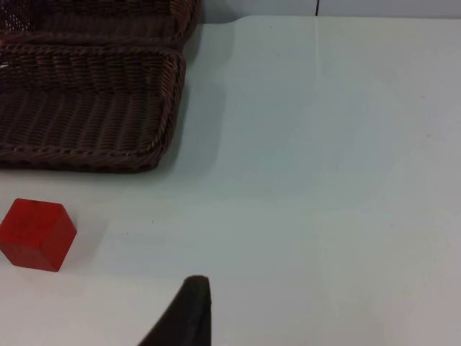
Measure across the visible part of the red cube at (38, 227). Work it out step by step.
Physical span ≈ 6.5 cm
Endpoints: (32, 267), (42, 202)
Apparent span = √((42 - 32)² + (267 - 202)²) = 66 px
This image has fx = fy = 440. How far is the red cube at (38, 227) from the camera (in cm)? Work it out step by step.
Depth = focal length × physical span / apparent span = 440 × 6.5 / 66 = 43.3 cm
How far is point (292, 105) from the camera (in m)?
0.58
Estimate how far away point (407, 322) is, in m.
0.39
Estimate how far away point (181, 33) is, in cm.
58.8
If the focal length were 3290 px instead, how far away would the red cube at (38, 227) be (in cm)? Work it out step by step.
Depth = focal length × physical span / apparent span = 3290 × 6.5 / 66 = 324.0 cm
